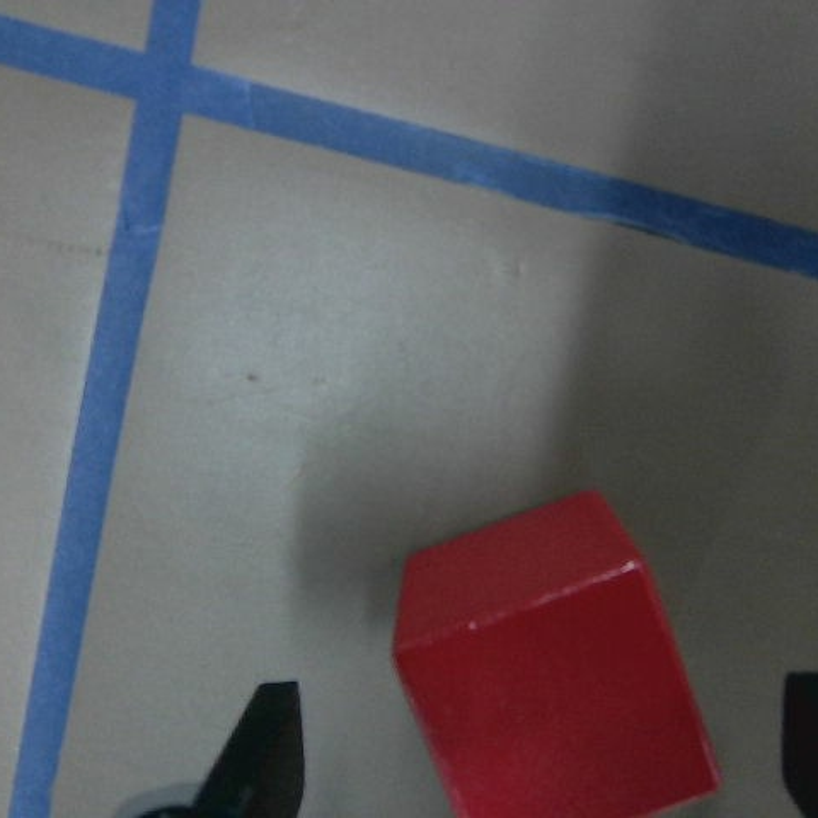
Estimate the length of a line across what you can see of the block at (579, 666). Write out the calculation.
Actual size ≈ 4.7 cm
Endpoints: (419, 725), (670, 633)
Apparent size = √((670 - 419)² + (725 - 633)²) = 267 px
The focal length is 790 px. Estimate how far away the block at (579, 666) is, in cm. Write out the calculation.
Depth = focal length · actual size / apparent size = 790 · 4.7 / 267 = 13.9 cm
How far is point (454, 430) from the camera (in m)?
0.182
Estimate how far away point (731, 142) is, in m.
0.172
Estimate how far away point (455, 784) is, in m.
0.142
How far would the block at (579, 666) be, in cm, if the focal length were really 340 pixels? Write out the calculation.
Depth = focal length · actual size / apparent size = 340 · 4.7 / 267 = 6.0 cm
